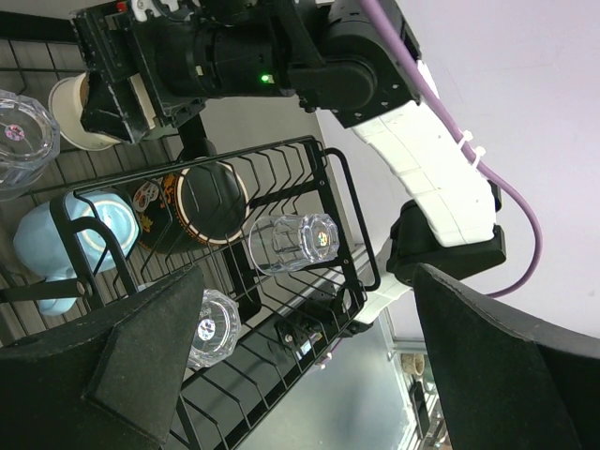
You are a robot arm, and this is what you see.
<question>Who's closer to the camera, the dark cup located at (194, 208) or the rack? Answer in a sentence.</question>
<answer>The dark cup sits closer.</answer>
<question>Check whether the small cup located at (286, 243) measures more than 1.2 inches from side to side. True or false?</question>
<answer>True.</answer>
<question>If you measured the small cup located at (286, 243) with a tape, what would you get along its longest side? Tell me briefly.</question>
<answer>Best guess, 3.6 inches.</answer>
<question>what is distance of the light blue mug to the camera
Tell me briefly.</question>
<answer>13.1 inches from the camera.</answer>
